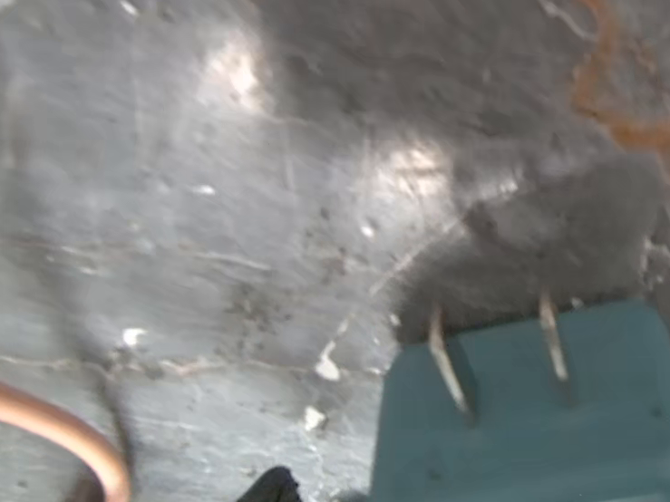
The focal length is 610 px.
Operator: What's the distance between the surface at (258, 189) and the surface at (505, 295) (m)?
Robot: 0.036
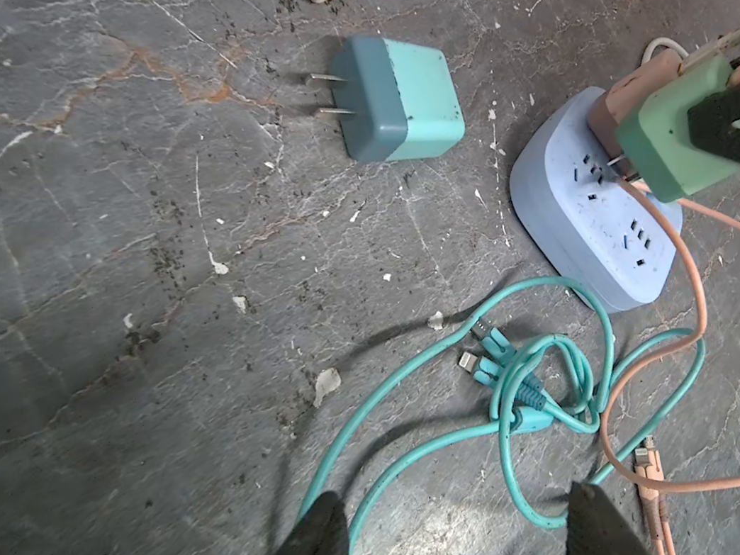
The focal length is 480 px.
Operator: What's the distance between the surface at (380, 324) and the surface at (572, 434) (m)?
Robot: 0.108
